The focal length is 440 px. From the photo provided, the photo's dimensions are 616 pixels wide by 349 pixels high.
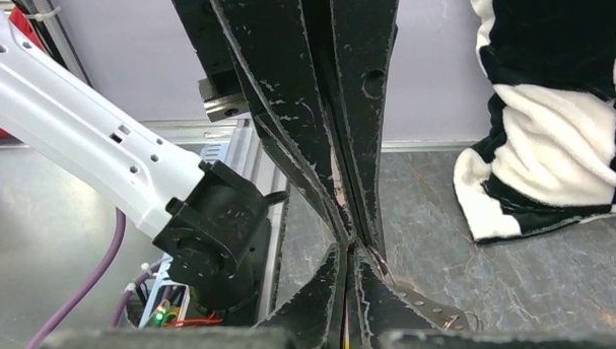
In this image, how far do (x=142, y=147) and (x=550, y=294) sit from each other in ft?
1.327

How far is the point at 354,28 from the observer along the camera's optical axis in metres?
0.123

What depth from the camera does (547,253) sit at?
0.455 m

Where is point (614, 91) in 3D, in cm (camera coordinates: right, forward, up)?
(29.3, 39.6, 8.0)

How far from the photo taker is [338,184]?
150 millimetres

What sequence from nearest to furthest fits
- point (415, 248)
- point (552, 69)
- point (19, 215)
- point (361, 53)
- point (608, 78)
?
point (361, 53) < point (608, 78) < point (552, 69) < point (415, 248) < point (19, 215)

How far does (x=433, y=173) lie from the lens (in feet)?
1.862

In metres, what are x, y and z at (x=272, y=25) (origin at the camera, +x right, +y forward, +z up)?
(-0.009, 0.116, 0.038)

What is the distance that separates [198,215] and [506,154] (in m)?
0.357

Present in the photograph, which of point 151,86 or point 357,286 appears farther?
point 151,86

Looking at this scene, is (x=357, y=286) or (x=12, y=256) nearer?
(x=357, y=286)

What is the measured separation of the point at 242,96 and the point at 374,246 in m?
0.082

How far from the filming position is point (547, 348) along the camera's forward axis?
0.098 ft

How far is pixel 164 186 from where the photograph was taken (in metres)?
0.347

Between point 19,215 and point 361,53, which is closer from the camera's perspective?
point 361,53

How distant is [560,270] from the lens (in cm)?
43.8

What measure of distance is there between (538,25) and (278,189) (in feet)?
1.127

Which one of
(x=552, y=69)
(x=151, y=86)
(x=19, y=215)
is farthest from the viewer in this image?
(x=151, y=86)

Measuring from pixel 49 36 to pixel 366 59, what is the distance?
601 millimetres

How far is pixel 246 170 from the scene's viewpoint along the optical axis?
603mm

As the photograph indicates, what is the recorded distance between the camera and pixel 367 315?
83 millimetres

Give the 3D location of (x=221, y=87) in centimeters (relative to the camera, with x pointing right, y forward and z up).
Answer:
(-3.4, 18.2, 3.4)

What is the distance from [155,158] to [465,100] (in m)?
0.436
